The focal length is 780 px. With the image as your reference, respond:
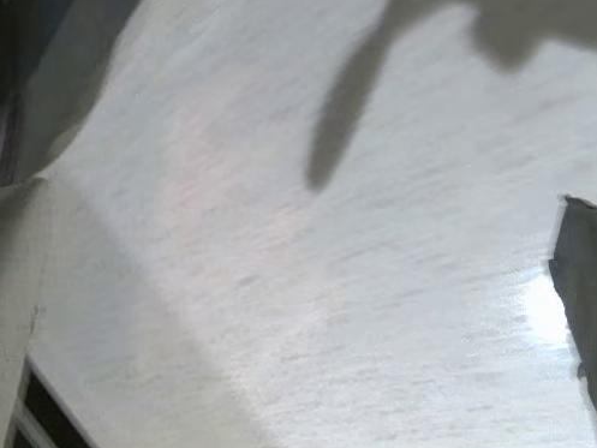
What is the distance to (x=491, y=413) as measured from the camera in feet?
0.90

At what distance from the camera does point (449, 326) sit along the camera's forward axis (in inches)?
10.63

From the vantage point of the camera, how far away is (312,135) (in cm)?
26.7

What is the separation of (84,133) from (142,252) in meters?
0.06

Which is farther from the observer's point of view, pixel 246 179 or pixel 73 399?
pixel 73 399

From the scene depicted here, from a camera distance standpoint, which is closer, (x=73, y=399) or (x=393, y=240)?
(x=393, y=240)

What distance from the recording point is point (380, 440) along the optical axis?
307 millimetres

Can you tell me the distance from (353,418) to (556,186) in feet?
0.42

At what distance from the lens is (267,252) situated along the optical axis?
298 mm

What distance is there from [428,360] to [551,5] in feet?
0.42

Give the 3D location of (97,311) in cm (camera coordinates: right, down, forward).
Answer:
(-9.8, 4.3, 36.5)

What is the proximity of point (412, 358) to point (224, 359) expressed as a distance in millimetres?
91

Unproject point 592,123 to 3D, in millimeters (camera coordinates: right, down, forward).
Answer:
(80, -27, 221)

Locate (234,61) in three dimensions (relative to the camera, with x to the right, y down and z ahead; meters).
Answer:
(-0.023, -0.056, 0.271)

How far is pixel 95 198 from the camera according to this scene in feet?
1.09

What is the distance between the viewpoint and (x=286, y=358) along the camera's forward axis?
31.5 centimetres

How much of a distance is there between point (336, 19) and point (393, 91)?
29 mm

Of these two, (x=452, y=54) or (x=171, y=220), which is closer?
(x=452, y=54)

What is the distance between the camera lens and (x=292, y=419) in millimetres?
327

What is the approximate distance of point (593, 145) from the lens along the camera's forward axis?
0.733ft

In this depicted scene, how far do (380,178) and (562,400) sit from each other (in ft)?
0.31
